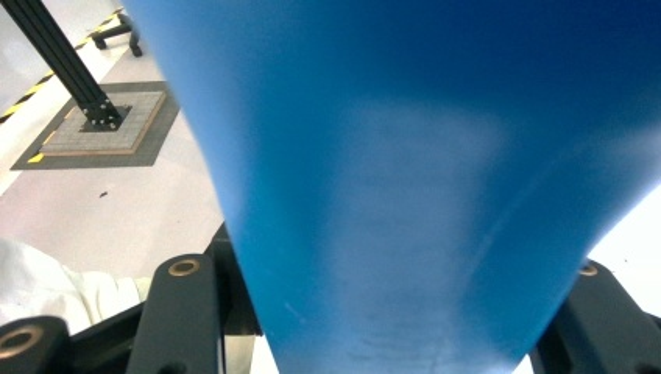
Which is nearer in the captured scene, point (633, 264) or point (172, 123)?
point (633, 264)

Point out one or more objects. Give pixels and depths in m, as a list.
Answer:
- bottle (390, 156): 0.043 m

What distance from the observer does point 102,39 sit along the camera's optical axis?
257.4cm

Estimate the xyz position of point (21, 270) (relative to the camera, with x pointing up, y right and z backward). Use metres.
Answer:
(-0.080, -0.299, -0.326)

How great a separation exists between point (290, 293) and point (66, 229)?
1.57 meters

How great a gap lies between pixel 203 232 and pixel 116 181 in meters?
0.54

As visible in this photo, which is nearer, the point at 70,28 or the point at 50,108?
the point at 50,108

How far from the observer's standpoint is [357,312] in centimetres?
6.1

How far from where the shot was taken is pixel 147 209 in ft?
4.30

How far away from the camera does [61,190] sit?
1.42 metres

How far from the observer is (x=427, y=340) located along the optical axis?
0.07 m

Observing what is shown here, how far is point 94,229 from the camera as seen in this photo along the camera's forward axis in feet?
4.14

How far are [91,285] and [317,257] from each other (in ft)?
1.36

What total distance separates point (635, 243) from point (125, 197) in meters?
1.54

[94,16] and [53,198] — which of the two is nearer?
[53,198]

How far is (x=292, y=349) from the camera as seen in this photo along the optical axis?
0.08 meters

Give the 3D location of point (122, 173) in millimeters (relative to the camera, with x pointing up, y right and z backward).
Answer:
(62, -904, -1471)

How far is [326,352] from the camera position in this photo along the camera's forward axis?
73 millimetres
